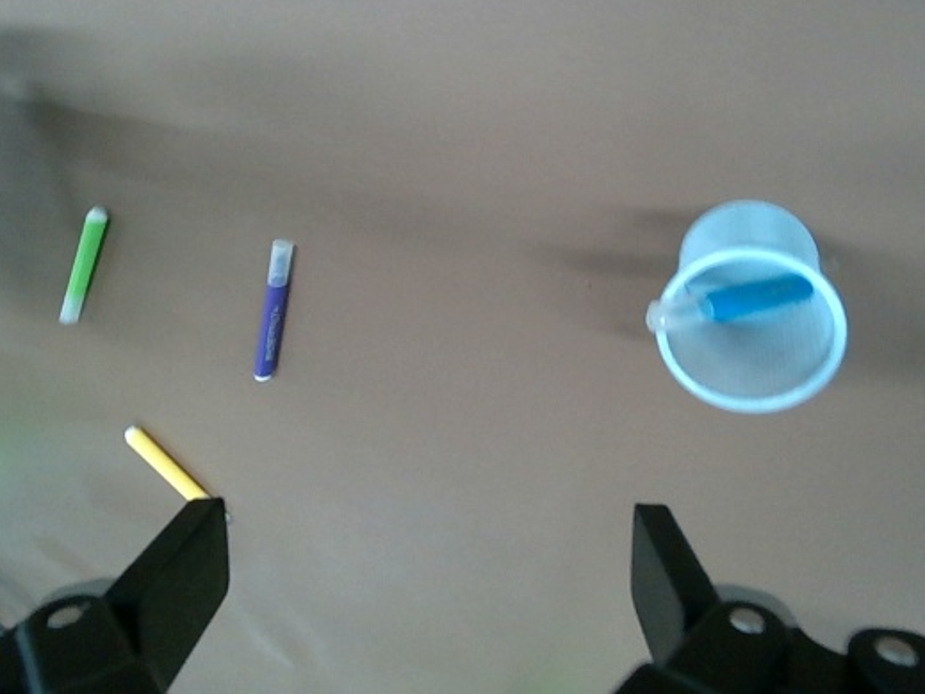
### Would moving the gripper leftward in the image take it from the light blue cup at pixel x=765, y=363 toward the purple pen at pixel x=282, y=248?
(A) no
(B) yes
(B)

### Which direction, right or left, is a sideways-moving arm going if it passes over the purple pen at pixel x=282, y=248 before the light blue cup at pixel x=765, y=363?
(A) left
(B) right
(B)

